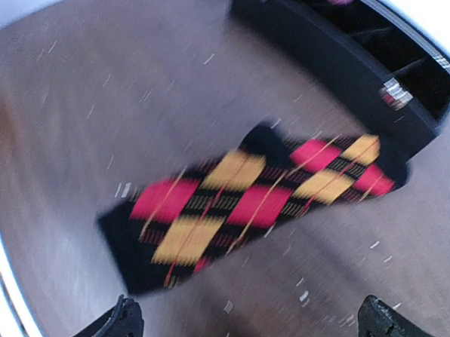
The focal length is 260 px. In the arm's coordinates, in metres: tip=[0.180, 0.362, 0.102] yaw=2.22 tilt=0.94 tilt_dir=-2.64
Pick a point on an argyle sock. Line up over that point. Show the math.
Argyle sock: pixel (195, 216)
Spot straight below the gripper: (225, 313)
Gap right in the image ≈ -0.025 m
Gap up in the image ≈ 0.073 m
Image right, in the arm's axes = (cos(yaw), sin(yaw)) = (cos(2.22), sin(2.22)) = (-0.605, 0.797)
Image up, in the arm's axes = (-sin(yaw), cos(yaw)) = (-0.797, -0.605)
Move = gap right * image right + gap up * image up = -0.025 * (-0.605, 0.797) + 0.073 * (-0.797, -0.605) = (-0.043, -0.064) m
Target = tip + move = (0.180, 0.362) + (-0.043, -0.064) = (0.137, 0.298) m
Length of the move = sqrt((-0.043)^2 + (-0.064)^2) = 0.077 m
Lined up before moving (within 0.02 m)? 0.077 >= 0.02, so no
